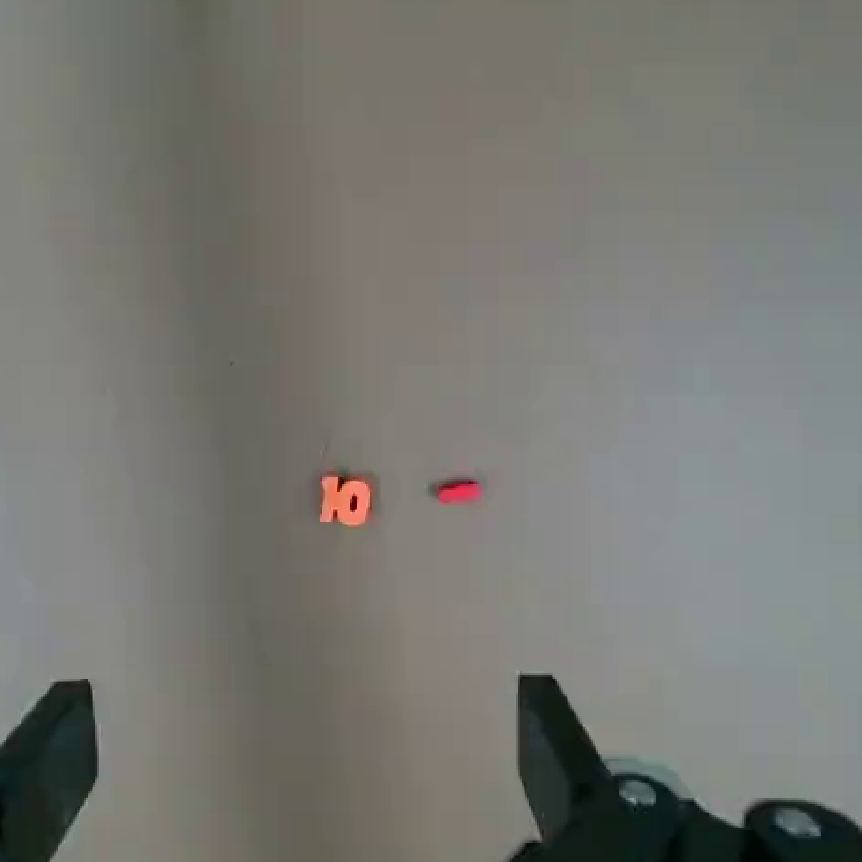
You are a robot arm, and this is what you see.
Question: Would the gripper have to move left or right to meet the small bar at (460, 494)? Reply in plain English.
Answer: The small bar at (460, 494) is positioned to the gripper's right.

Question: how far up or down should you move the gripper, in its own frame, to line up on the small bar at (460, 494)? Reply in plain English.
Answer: The up/down offset of the small bar at (460, 494) from the tool axis, in gripper coordinates, is 1.9 inches down.

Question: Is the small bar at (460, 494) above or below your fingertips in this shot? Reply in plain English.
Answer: In the shot, the small bar at (460, 494) is above the fingertips.

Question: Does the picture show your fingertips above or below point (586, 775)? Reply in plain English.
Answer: In the picture, the fingertips are above point (586, 775).

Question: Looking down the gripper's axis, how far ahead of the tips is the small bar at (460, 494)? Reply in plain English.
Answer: The remaining forward travel before the fingers are even with the small bar at (460, 494) is 16.5 inches.

